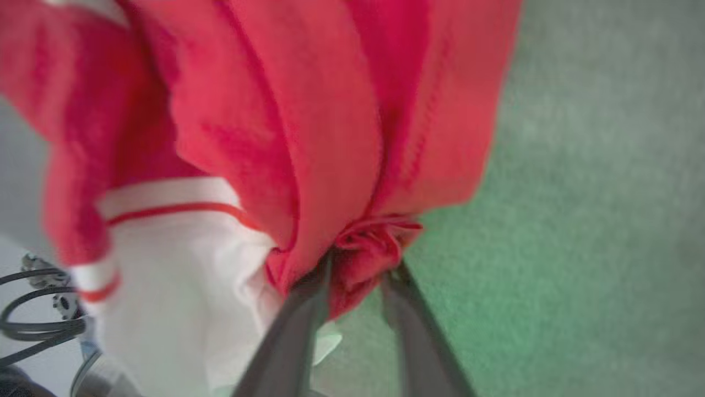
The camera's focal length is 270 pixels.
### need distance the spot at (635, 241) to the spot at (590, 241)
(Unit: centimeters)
I get 1.3 centimeters.

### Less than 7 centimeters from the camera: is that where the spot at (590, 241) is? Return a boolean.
false

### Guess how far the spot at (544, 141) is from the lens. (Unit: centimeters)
8.9 centimeters from the camera.

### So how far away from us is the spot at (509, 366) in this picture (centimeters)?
I'd estimate 10.5 centimeters.

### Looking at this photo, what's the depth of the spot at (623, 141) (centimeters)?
Somewhere near 8.3 centimeters.

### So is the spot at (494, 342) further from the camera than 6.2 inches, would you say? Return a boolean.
false

